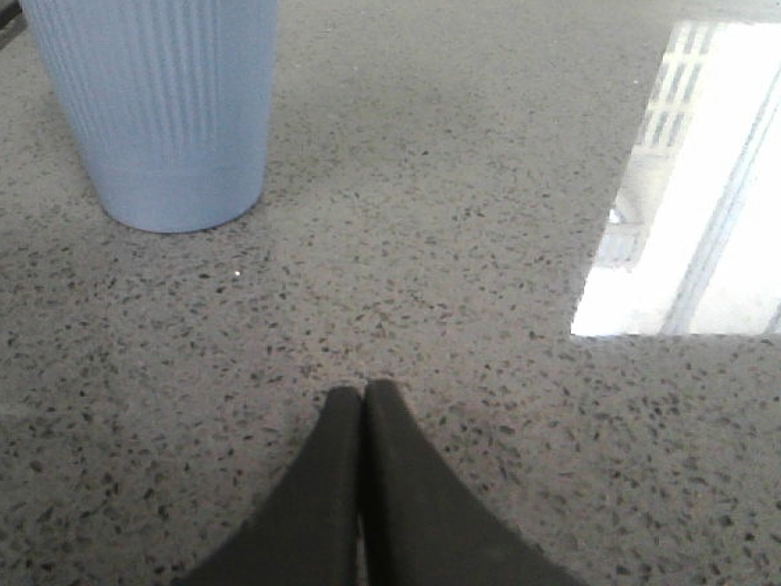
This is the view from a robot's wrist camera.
The pale-blue ribbed cup at [151, 80] sits one hundred thirteen millimetres from the gripper's fingertips.
